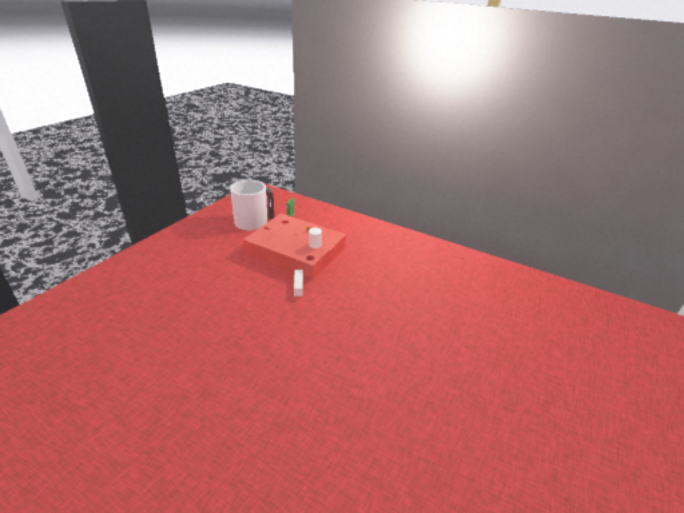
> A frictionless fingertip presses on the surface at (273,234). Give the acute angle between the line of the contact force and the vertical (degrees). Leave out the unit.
1
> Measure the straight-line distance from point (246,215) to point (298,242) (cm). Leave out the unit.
19
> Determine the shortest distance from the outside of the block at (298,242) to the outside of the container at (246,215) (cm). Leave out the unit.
4
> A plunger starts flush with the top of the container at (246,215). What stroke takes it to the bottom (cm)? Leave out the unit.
11
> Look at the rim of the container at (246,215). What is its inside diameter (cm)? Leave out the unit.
9
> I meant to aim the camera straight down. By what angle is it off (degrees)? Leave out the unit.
55
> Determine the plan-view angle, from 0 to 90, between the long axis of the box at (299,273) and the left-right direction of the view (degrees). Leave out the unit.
86
